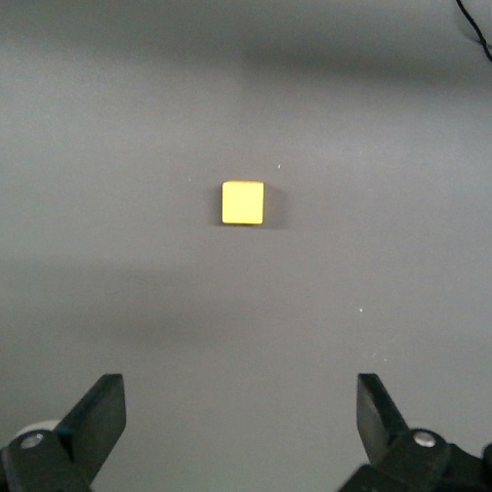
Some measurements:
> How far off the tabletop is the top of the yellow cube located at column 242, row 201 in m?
~0.047 m.
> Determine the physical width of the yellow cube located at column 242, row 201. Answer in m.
~0.050 m.
